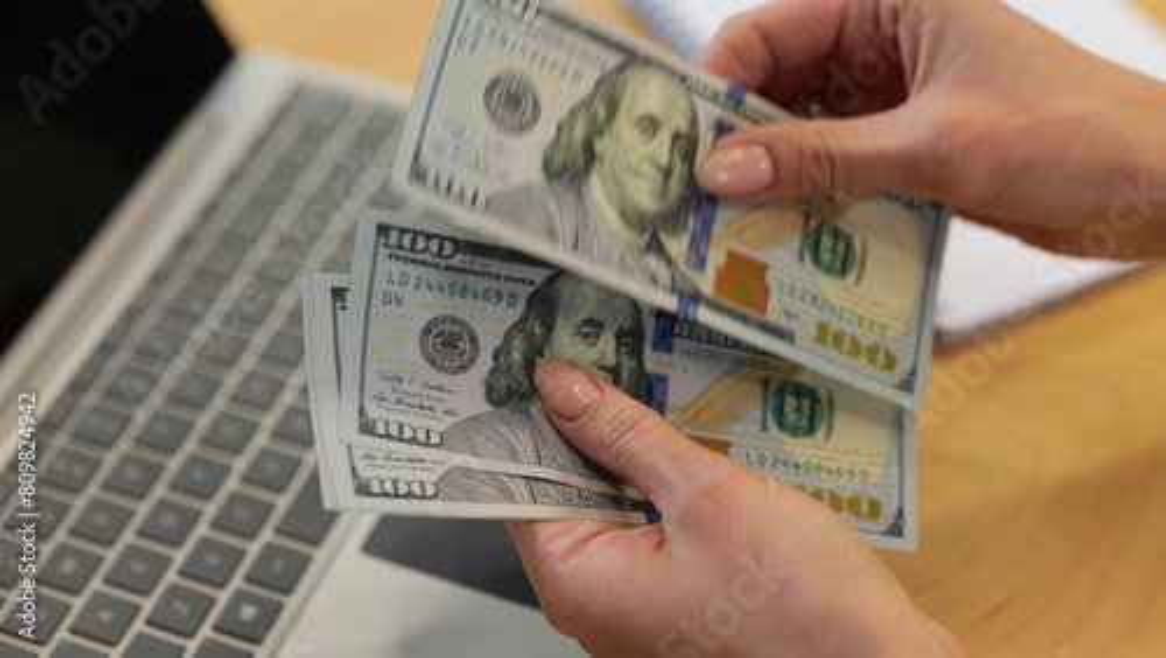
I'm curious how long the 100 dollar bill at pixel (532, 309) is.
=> Roughly 16.6 centimeters at its longest.
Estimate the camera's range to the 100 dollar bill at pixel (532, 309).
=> Somewhere near 52.2 centimeters.
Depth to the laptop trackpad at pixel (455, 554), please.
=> The camera is 53.1 centimeters from the laptop trackpad at pixel (455, 554).
